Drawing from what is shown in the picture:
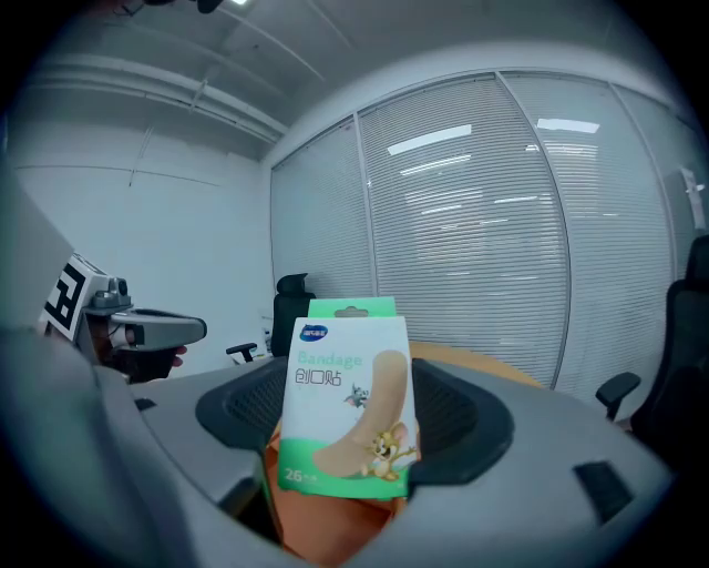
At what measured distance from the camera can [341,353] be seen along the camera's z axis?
82 mm

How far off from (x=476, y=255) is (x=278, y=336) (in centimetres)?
146.8

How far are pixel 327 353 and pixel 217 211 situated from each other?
1985 millimetres

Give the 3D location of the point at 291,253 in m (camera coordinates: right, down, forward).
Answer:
(-0.568, -0.239, 1.470)

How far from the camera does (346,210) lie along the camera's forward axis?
1147mm

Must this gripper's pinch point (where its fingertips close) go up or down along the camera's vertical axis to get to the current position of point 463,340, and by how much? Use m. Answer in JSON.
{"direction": "down", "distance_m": 0.276}

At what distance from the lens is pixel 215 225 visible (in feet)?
4.36

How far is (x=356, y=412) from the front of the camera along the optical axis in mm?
66

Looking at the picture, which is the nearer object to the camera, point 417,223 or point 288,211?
point 417,223

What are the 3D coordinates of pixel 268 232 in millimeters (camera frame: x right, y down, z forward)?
(-909, -503, 1638)

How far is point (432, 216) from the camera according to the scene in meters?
0.85

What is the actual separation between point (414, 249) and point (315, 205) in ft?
2.90

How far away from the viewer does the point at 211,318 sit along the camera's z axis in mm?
1267

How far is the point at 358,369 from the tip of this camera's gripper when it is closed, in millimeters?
32

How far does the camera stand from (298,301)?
1.20m

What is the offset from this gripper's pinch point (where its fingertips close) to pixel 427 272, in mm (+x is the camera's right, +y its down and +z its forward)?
(411, -94, 778)

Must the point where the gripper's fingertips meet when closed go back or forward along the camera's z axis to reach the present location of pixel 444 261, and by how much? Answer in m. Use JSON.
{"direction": "forward", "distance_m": 0.725}

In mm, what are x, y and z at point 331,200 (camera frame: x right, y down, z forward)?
(-171, -609, 1210)

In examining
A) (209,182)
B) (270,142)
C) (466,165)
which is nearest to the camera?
(466,165)

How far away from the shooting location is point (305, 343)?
0.275 feet

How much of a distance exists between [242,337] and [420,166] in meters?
2.12

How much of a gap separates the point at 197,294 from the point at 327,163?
5.288 feet

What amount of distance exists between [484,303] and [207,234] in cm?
220.4

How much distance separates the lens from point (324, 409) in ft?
0.22

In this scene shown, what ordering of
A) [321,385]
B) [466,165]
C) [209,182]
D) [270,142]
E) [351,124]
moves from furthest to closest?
[270,142]
[209,182]
[351,124]
[466,165]
[321,385]

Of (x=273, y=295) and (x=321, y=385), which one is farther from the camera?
(x=273, y=295)

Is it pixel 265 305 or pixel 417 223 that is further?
pixel 265 305
